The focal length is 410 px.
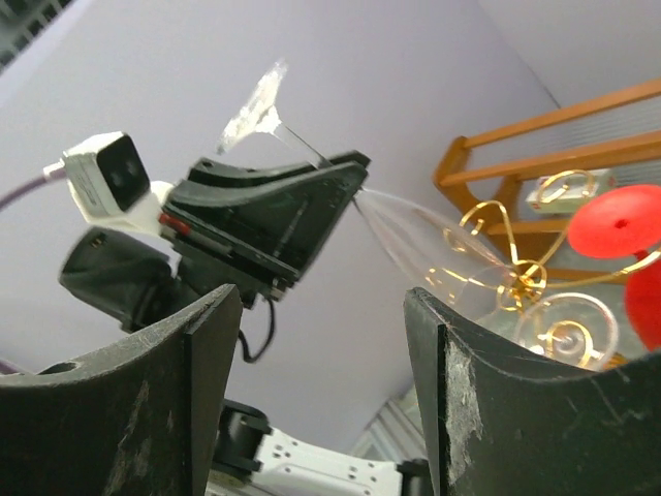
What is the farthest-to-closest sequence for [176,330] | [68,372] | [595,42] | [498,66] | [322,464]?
[498,66] → [595,42] → [322,464] → [176,330] → [68,372]

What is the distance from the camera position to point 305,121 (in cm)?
72.3

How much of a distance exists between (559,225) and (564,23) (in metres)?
0.377

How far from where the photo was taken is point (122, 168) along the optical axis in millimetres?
251

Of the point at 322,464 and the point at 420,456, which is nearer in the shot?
the point at 322,464

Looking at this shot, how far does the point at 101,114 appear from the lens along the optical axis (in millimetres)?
632

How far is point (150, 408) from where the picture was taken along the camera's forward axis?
7.9cm

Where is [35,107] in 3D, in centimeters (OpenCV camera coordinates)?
(-45.7, -20.7, 60.7)

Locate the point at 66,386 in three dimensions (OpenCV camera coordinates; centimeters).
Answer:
(-3.8, 2.0, 5.6)

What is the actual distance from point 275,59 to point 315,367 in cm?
57.5

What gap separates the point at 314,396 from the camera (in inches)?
32.16

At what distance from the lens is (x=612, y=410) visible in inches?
1.70

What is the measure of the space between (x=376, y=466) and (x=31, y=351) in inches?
22.58

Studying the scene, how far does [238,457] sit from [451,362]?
0.531m

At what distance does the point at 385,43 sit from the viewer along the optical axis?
29.26 inches

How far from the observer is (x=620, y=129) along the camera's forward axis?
0.477m

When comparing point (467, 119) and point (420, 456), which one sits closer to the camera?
point (420, 456)

